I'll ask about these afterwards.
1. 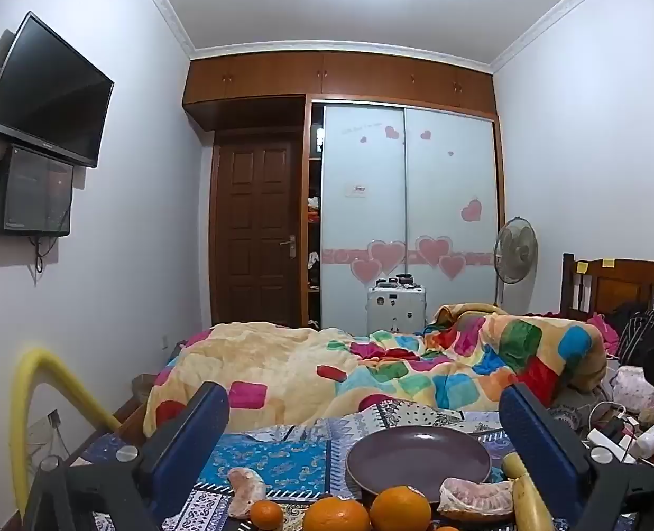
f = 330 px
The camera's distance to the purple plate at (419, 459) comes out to 0.38 metres.
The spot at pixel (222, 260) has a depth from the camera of 2.87 metres.
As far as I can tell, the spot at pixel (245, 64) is 2.19 metres from the camera.
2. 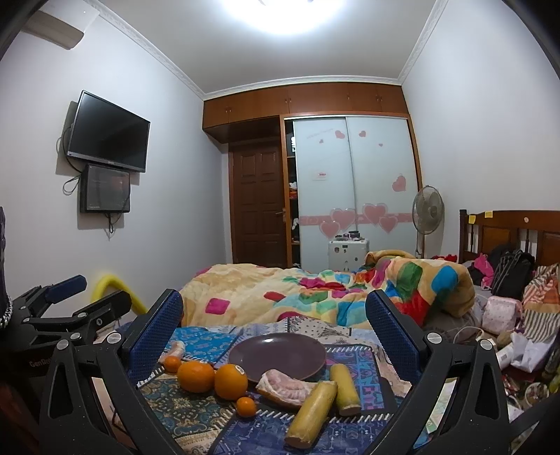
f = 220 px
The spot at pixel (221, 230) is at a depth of 2.99 metres.
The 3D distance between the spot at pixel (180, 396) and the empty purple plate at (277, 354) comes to 0.22 metres.
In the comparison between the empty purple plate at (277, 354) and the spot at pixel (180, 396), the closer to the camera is the spot at pixel (180, 396).
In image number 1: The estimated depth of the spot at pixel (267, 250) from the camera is 2.87 metres.
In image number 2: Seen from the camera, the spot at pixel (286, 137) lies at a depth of 2.29 metres.
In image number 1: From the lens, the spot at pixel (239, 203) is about 2.86 metres away.
